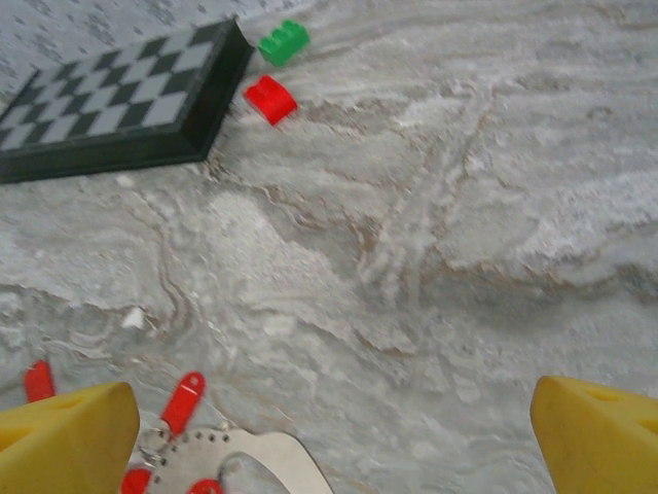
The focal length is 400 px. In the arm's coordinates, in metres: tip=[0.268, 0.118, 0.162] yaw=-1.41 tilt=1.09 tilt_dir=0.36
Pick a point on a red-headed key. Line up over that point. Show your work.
Red-headed key: at (39, 386)
Where the gripper would land: (434, 467)
Offset right in the image ~ -0.297 m
Offset up in the image ~ 0.069 m
Image right, in the arm's axes = (cos(yaw), sin(yaw)) = (cos(-1.41), sin(-1.41)) = (0.160, -0.987)
Image up, in the arm's axes = (-sin(yaw), cos(yaw)) = (0.987, 0.160)
Move = offset right * image right + offset up * image up = -0.297 * (0.160, -0.987) + 0.069 * (0.987, 0.160) = (0.021, 0.304) m
Goal = tip + move = (0.268, 0.118) + (0.021, 0.304) = (0.289, 0.422) m
Distance to move = sqrt(0.021**2 + 0.304**2) = 0.305 m
Already lined up (within 0.02 m)? 0.305 >= 0.02, so no
